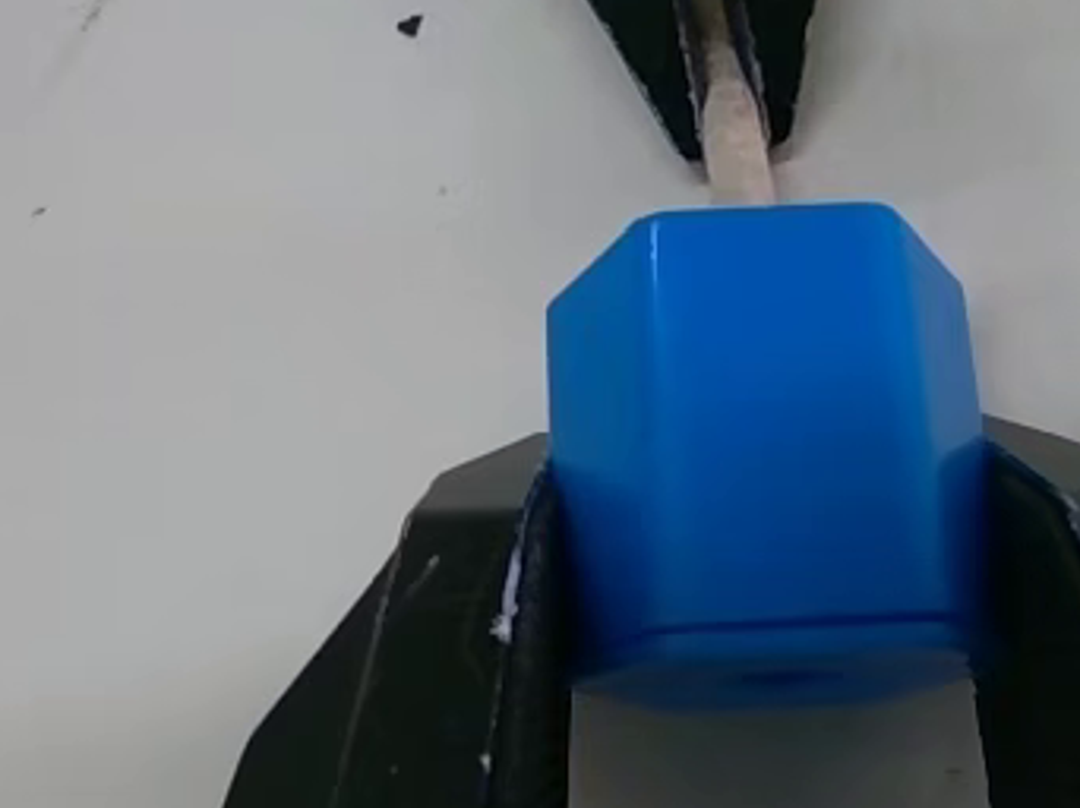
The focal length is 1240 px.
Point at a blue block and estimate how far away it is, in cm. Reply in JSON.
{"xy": [762, 433], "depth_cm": 7.6}
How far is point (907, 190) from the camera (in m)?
0.106
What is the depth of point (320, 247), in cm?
11.2
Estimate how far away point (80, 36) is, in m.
0.123
